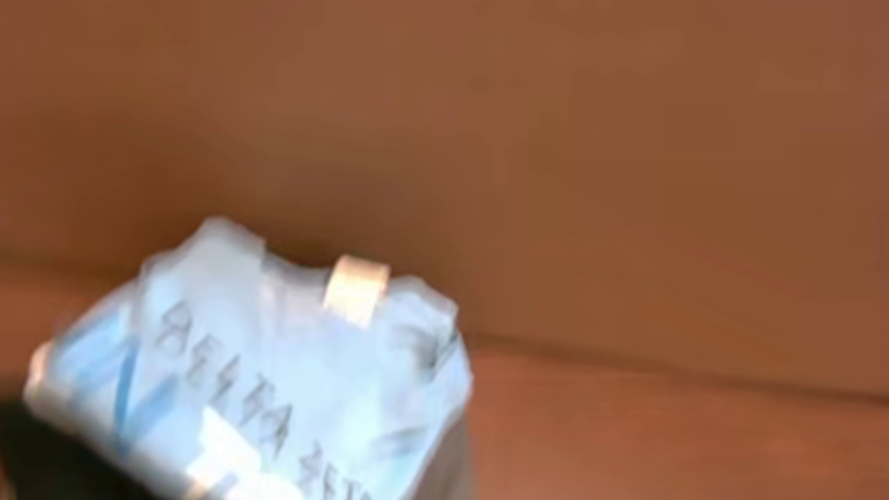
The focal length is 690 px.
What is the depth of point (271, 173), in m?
0.413
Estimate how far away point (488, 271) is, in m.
0.483
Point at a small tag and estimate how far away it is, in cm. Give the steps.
Location: (356, 288)
Endpoints: (330, 278), (379, 299)
Apparent span = √((379 - 330)² + (299 - 278)²) = 53 px
Actual span ≈ 3.0 cm
Distance = focal length × actual span / apparent span = 690 × 3.0 / 53 = 39.1 cm
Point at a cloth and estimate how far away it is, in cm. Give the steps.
Location: (271, 411)
Endpoints: (136, 280), (416, 481)
Apparent span = √((416 - 136)² + (481 - 280)²) = 345 px
Actual span ≈ 18.4 cm
Distance = focal length × actual span / apparent span = 690 × 18.4 / 345 = 36.8 cm
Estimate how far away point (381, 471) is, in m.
0.369
